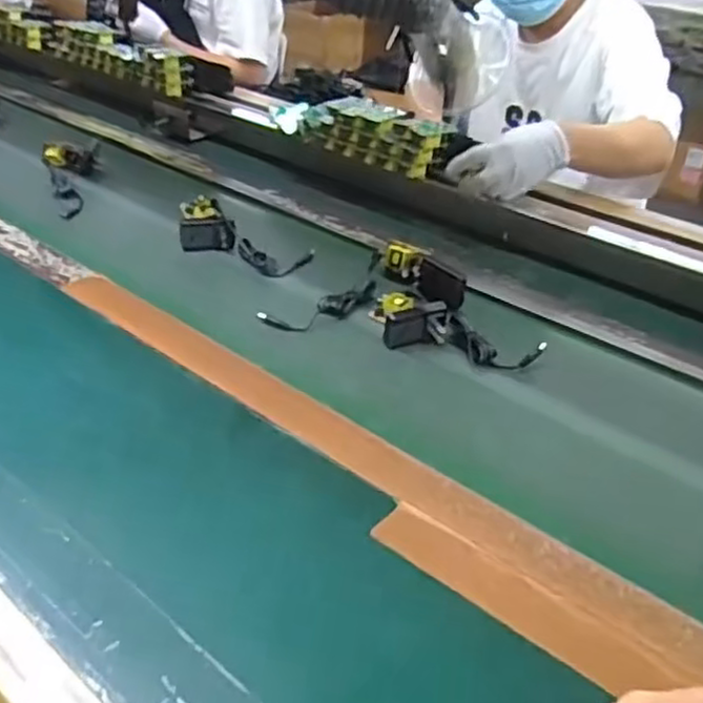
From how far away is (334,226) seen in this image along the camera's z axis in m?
1.04

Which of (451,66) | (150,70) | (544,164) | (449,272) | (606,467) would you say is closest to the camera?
(606,467)

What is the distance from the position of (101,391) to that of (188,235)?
323mm

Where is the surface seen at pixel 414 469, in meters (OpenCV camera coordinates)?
(0.052, 0.096, 0.612)

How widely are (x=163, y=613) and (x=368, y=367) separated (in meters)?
0.34

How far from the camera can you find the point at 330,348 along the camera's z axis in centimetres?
77.5

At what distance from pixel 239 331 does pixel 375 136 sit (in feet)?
1.47

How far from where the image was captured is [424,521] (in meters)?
0.57

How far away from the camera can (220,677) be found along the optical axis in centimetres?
45.1

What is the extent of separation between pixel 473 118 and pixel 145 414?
106.0cm

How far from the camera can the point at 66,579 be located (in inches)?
19.98

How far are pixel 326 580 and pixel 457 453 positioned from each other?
0.20 m

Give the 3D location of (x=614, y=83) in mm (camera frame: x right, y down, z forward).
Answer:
(422, -430, 1194)

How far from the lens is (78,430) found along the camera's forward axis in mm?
642

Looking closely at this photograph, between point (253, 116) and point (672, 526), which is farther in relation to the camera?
point (253, 116)

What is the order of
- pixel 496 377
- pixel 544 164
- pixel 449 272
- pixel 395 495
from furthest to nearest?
pixel 544 164 > pixel 449 272 > pixel 496 377 > pixel 395 495

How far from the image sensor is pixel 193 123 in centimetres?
135.4

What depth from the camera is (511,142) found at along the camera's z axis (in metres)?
0.96

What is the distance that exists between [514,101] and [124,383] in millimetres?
1003

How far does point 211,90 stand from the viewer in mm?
1433

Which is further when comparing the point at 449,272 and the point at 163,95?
the point at 163,95

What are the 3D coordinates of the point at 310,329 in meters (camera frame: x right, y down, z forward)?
(-0.044, -0.024, 0.804)
